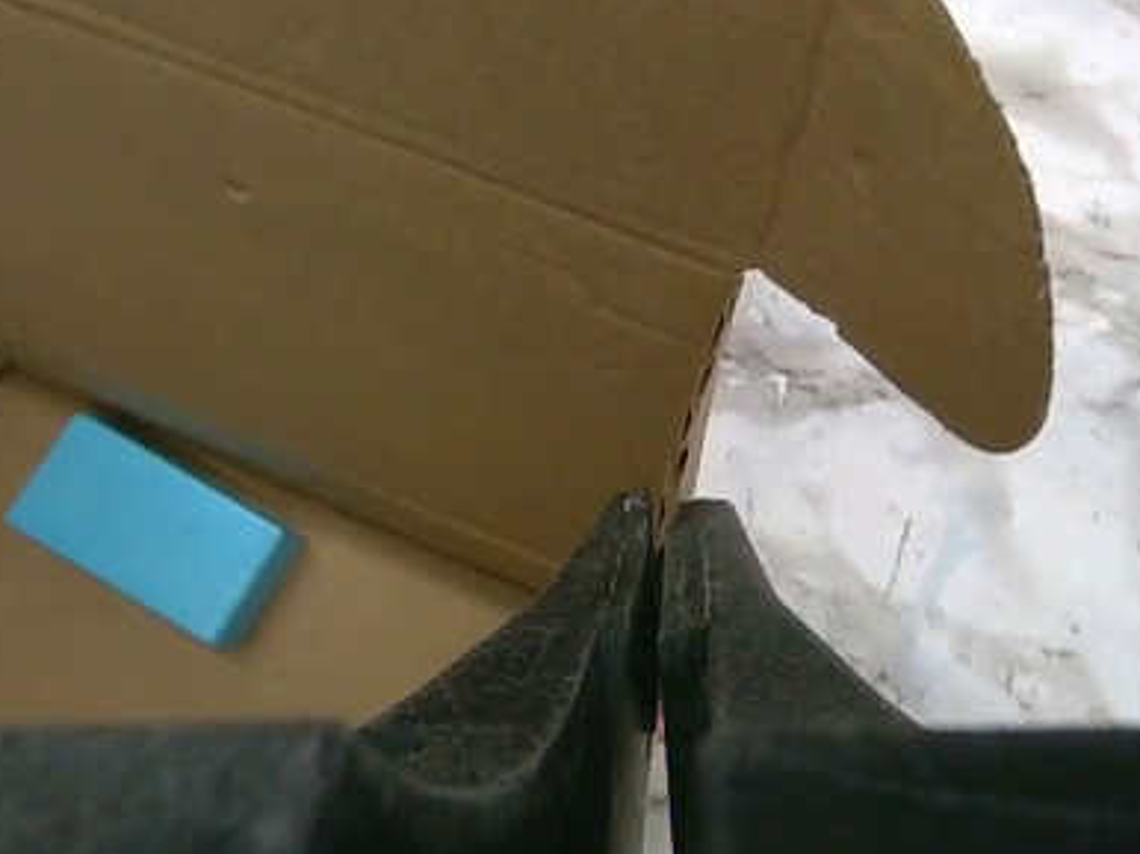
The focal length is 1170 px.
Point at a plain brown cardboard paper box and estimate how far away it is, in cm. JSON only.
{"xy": [314, 96], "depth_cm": 14.2}
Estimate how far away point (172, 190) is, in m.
0.170
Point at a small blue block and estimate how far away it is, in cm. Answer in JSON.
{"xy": [152, 530], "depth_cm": 25.2}
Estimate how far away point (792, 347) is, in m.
0.305
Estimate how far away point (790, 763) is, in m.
0.033
